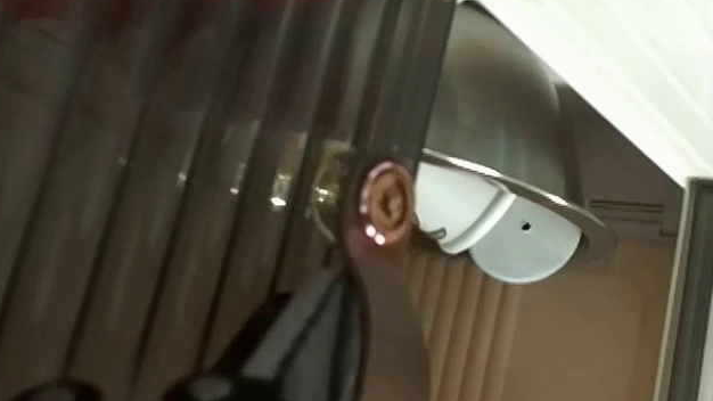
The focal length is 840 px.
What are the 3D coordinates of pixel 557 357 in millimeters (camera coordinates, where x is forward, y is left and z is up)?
(385, -94, -73)

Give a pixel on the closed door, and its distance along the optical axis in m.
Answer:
(51,161), 0.136 m

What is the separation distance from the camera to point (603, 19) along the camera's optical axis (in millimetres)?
250

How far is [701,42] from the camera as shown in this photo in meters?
0.310

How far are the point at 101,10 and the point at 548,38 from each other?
0.132 m

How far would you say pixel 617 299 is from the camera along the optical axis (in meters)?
0.365

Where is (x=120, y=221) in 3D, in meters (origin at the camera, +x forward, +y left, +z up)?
(0.145, 0.040, -0.004)

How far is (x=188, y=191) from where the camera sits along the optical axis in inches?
6.06

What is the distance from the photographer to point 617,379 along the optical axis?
1.169ft

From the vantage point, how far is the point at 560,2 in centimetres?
23.1

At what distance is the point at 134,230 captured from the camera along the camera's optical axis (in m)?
0.147

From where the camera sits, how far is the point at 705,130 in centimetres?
32.2
